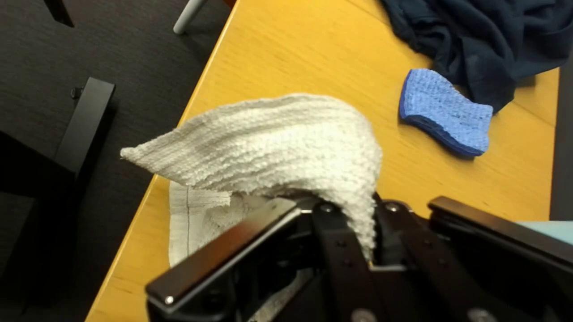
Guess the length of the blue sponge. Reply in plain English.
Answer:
The estimated length of the blue sponge is 4.5 inches.
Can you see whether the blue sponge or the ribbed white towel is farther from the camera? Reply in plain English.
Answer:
Comparing the blue sponge with the ribbed white towel, the object at greater depth is the blue sponge.
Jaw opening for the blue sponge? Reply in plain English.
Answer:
The real-world width of the blue sponge is close to 2.3 inches.
